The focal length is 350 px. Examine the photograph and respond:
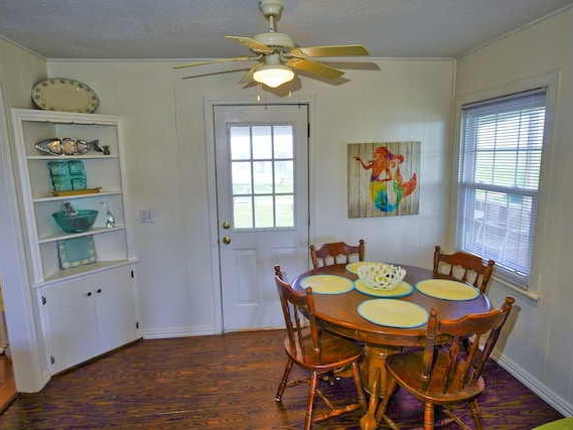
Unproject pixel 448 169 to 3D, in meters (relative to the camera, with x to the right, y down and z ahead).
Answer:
(1.47, -0.41, 3.20)

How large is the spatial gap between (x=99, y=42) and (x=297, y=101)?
1.51 meters

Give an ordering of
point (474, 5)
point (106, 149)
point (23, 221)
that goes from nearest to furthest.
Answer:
1. point (474, 5)
2. point (23, 221)
3. point (106, 149)

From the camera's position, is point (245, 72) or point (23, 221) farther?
point (245, 72)

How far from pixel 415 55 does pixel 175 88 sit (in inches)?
78.5

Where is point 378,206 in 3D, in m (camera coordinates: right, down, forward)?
(0.82, -0.07, 3.17)

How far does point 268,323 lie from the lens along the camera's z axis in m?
3.25

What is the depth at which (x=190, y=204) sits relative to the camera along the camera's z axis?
9.86 ft

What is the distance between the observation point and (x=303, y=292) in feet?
7.08

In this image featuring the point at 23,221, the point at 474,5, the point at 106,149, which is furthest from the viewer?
the point at 106,149

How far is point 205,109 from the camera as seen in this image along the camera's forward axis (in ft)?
9.52

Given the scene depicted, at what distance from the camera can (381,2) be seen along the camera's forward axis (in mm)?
1851

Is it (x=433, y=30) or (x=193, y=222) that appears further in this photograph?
(x=193, y=222)

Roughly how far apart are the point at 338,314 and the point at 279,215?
142cm

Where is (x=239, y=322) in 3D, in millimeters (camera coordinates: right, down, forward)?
(-437, 993, 3221)

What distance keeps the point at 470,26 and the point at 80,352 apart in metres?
3.61

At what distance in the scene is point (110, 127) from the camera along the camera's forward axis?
2833 millimetres

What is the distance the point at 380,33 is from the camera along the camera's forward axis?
2.36m

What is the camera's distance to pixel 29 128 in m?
2.47

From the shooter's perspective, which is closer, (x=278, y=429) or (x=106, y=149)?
(x=278, y=429)

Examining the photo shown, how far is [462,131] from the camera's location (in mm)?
3002

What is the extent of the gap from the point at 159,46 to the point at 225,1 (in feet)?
3.08

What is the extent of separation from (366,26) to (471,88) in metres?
1.20
